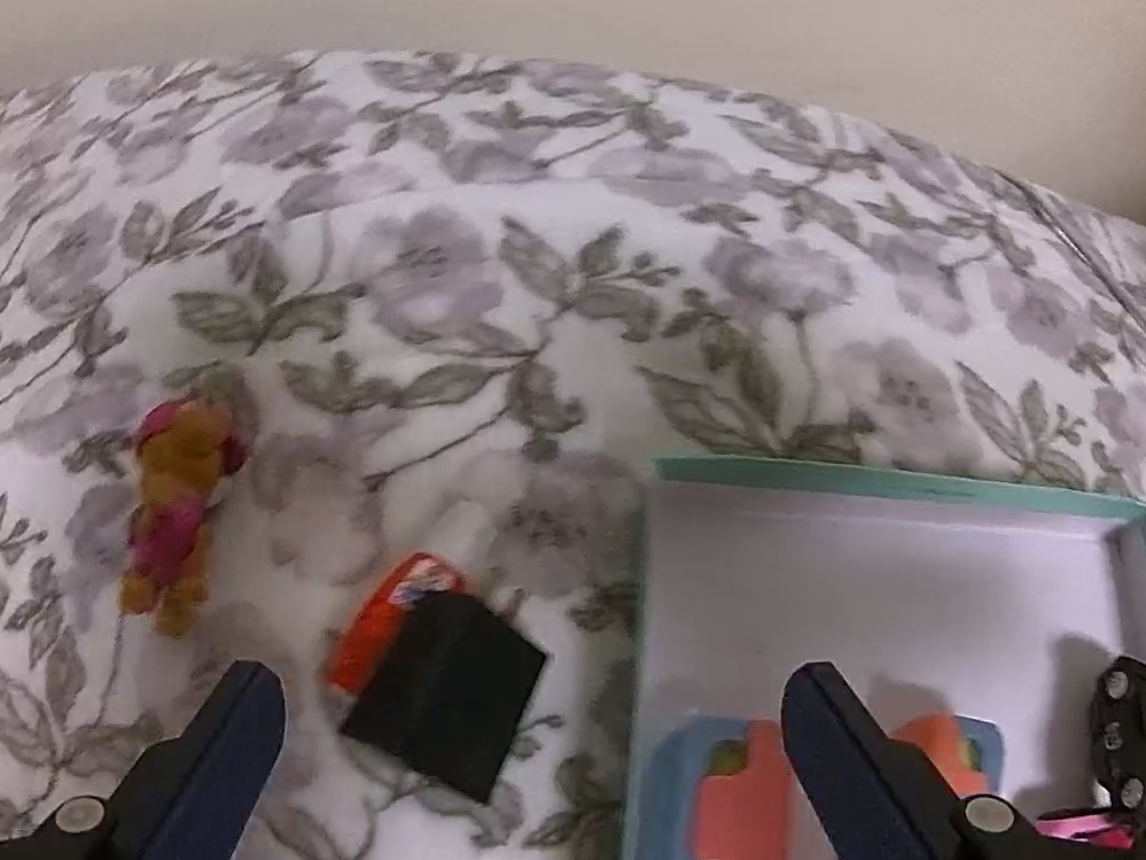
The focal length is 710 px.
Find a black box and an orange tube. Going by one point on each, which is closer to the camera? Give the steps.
Black box: pixel (445, 700), depth ≈ 17.8 cm
Orange tube: pixel (376, 614), depth ≈ 21.0 cm
Comparison: 17.8 < 21.0
Answer: black box
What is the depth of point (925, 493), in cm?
22.3
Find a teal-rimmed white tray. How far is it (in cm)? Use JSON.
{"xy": [886, 485], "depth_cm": 22.3}
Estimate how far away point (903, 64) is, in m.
0.33
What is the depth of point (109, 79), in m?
0.39
